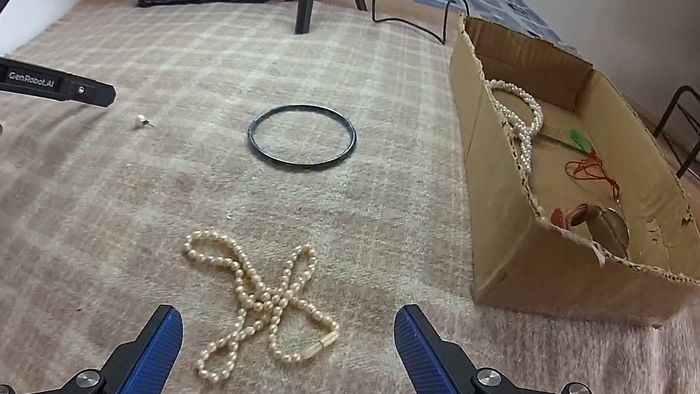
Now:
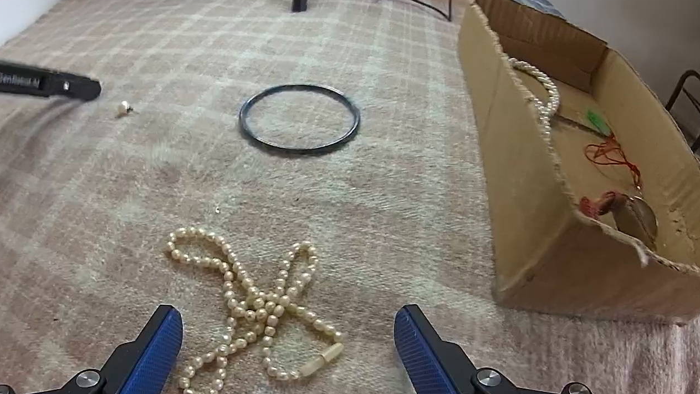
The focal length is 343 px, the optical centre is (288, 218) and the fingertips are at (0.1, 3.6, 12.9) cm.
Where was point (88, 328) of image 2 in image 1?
[110, 317]
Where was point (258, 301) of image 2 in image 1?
[265, 295]
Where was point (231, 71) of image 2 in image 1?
[239, 90]
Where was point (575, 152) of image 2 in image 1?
[555, 169]
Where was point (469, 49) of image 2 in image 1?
[458, 73]
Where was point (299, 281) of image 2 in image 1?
[300, 278]
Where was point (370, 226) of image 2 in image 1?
[363, 233]
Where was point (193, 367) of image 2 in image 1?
[207, 350]
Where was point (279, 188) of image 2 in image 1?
[283, 198]
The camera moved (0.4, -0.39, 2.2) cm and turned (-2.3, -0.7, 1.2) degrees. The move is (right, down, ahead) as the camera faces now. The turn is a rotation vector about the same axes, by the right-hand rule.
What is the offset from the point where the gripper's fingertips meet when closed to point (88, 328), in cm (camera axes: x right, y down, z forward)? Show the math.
Same point in image 1: (110, 317)
Lens distortion: too large to triangulate
Depth by eye ≈ 12.3 cm
Right of the camera ≈ -8.6 cm
Down from the camera ≈ 4.7 cm
Offset = (right, down, depth) - fingertips = (-8.6, 4.7, 12.3) - (0.1, 3.6, 12.9) = (-8.7, 1.1, -0.6) cm
Would closing now pinch that exact spot? no
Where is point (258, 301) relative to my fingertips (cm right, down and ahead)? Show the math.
Same point in image 1: (265, 295)
Lens distortion: small
Without the rotation = (265, 295) rotated by (2.3, 0.7, -1.2) degrees = (271, 281)
Disparity in y = 281 - 301 = -20 px
Pixels from centre = 281 - 218 = 63 px
Depth = (focal length * move down - pixels from centre * move ahead) / disparity = (343 * (-0.39) - 63 * 2.2) / (-20) = (-133.77 - 138.6) / (-20) = -272.37 / (-20) = 13.6 cm
Right of the camera = (x - centre x) * depth / focal length = (258 - 288) * 13.6 / 343 = -1.2 cm
Down from the camera = (y - centre y) * depth / focal length = (301 - 218) * 13.6 / 343 = 3.3 cm
Offset = (right, down, depth) - fingertips = (-1.2, 3.3, 13.6) - (0.1, 3.6, 12.9) = (-1.3, -0.3, 0.7) cm
Would closing now pinch that exact spot? maybe
